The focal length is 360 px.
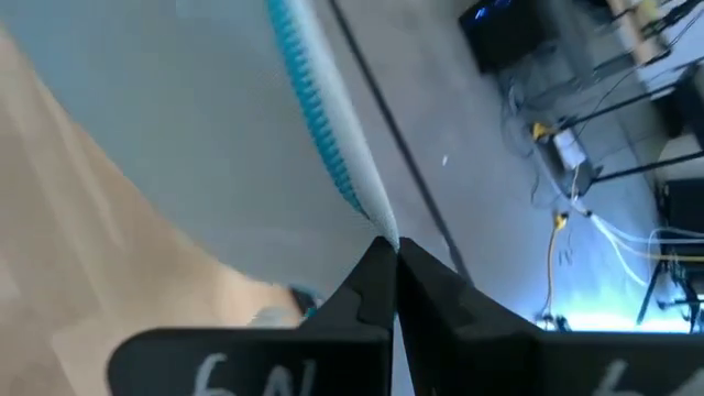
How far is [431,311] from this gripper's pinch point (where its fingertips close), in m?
0.045

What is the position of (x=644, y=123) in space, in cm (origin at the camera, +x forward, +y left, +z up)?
(293.8, -242.9, 63.2)

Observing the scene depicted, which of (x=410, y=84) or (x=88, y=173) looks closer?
(x=88, y=173)

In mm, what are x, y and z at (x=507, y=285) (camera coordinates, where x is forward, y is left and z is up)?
(2259, -984, -550)

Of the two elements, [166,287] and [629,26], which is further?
[629,26]

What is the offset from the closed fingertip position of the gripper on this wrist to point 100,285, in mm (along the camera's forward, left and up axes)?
(263, 279, -73)

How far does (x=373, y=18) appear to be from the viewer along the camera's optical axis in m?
1.972

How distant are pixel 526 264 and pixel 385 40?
1750mm

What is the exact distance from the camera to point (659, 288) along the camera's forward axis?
3.448m

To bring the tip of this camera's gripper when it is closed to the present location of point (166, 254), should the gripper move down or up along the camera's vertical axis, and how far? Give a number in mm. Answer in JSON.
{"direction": "down", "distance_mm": 47}

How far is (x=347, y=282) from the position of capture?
7.4cm

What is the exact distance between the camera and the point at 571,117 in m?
2.889

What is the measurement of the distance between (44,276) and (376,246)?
0.407 metres

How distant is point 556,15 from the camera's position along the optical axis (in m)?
2.213

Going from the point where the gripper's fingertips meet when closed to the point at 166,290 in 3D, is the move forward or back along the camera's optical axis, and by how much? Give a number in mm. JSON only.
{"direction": "forward", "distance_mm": 300}

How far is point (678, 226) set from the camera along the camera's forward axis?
10.415 ft

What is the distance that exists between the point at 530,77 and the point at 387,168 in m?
1.835

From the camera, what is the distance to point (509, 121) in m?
2.717

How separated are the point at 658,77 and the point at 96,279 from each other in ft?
11.492

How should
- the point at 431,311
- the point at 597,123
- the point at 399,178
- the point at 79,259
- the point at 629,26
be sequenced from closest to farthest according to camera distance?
the point at 431,311, the point at 79,259, the point at 399,178, the point at 629,26, the point at 597,123

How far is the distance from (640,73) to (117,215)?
135.75 inches

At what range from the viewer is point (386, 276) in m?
0.076

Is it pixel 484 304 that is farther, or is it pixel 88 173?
pixel 88 173

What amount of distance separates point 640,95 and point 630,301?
1958mm

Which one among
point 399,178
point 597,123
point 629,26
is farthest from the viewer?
point 597,123

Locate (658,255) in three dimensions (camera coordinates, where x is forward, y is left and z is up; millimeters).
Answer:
(3464, -3005, -556)

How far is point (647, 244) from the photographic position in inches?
139.17
